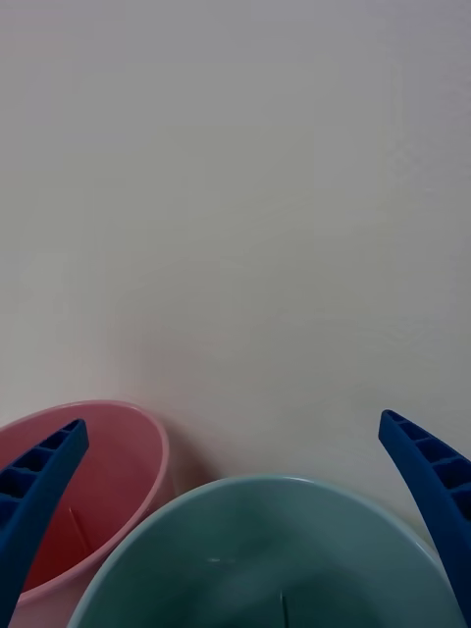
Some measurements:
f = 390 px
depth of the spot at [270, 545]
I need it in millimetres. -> It's about 225 millimetres away.
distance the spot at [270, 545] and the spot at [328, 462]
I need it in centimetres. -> It's about 6.0 centimetres.
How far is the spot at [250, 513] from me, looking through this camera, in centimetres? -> It's about 22.2 centimetres away.
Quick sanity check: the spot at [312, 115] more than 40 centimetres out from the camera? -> nope
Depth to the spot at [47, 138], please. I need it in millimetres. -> Close to 260 millimetres.
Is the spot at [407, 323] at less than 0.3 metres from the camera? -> yep
